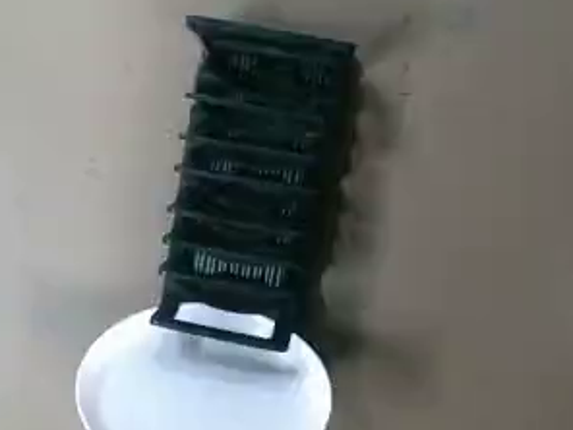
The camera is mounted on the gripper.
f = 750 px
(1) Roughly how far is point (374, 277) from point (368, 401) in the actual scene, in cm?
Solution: around 10.8cm
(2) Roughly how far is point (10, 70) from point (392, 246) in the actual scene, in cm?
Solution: around 34.7cm
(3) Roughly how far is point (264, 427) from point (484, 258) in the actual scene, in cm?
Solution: around 22.7cm
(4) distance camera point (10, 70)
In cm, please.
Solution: around 62.8cm
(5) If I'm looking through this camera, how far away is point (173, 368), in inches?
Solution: around 23.0in
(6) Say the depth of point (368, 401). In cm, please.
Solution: around 63.1cm
